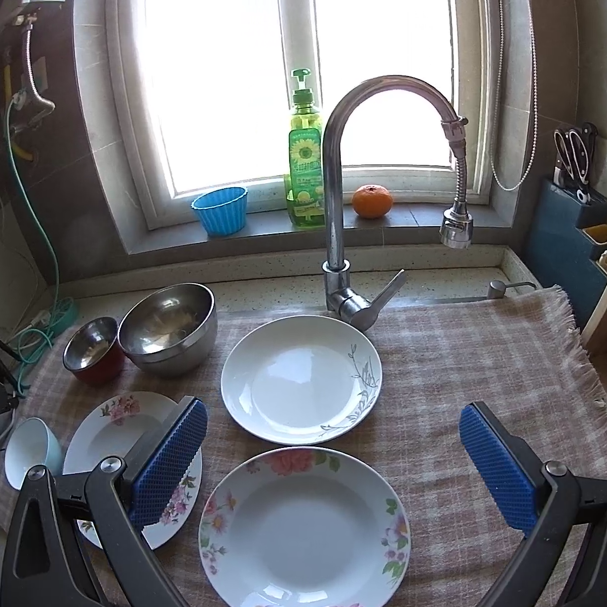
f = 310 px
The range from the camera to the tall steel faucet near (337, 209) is 34.5 cm.
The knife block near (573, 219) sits 36.5 cm from the camera.
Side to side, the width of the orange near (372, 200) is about 7.7 cm.
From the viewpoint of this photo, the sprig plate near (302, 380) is 35.5 cm away.
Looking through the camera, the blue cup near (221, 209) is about 49.6 cm away.
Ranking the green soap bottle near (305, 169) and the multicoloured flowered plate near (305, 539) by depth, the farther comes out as the green soap bottle.
